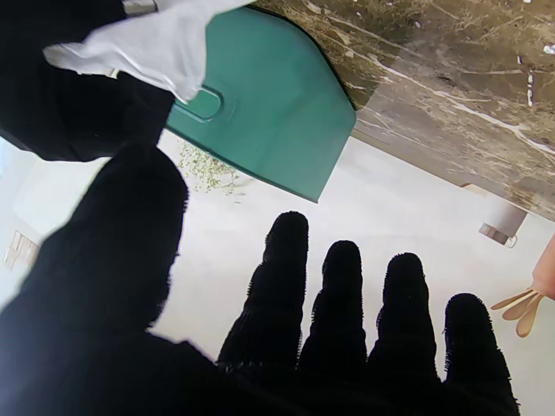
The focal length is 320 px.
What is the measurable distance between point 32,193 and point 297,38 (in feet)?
3.289

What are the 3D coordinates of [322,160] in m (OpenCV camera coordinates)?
(0.064, -0.066, 0.434)

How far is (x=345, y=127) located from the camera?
1.487 feet

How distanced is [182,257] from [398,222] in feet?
1.662

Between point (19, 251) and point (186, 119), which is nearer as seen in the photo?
point (186, 119)

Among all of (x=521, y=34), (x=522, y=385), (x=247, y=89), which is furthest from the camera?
(x=522, y=385)

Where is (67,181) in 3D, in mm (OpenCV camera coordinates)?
(-571, -72, 937)

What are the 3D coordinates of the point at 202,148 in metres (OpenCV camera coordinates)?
(-0.066, -0.053, 0.291)

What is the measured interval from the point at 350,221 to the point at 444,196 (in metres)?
0.185

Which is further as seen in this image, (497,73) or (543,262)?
(543,262)

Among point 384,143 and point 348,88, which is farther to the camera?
point 384,143

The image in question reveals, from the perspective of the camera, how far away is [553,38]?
0.146 metres

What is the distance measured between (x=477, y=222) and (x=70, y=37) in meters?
0.598

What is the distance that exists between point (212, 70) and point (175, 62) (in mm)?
138

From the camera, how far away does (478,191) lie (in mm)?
535

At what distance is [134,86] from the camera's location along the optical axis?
207mm

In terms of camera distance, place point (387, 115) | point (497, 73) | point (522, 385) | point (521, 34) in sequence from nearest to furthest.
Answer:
point (521, 34) → point (497, 73) → point (387, 115) → point (522, 385)

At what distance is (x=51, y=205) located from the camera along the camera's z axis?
3.084ft

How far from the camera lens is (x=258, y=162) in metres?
0.314

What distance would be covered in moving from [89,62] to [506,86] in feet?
0.840

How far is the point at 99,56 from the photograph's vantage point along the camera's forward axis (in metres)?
0.171

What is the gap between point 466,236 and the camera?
0.535m

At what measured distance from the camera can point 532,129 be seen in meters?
0.232
